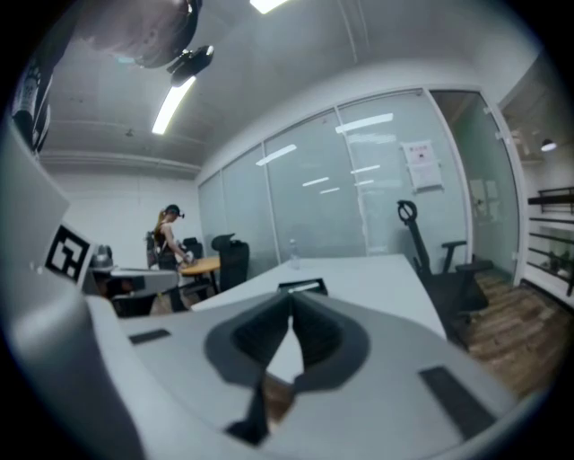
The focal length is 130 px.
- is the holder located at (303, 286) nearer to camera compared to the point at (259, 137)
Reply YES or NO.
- YES.
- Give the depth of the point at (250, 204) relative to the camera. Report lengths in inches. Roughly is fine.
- 79in.
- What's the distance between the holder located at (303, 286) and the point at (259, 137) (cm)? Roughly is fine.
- 219cm.
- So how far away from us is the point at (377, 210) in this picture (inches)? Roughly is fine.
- 46in.
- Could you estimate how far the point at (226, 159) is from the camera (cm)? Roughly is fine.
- 230cm.
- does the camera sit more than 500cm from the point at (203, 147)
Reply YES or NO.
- NO.
